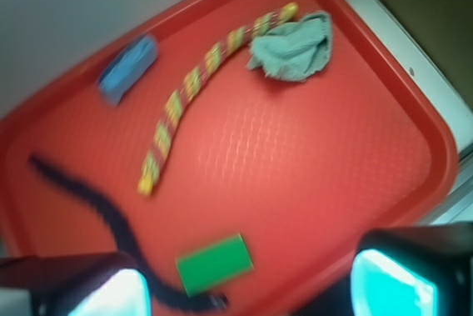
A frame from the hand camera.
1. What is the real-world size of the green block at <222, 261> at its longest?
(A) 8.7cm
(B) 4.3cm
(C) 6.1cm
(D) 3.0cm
C
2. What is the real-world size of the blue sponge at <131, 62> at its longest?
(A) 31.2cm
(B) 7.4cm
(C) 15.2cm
B
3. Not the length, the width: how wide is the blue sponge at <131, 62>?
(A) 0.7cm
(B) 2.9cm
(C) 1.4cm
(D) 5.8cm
B
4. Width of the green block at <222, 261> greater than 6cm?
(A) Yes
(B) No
B
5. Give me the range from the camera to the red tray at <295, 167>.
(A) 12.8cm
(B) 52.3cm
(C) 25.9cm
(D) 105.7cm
C
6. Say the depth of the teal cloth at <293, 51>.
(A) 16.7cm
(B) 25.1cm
B
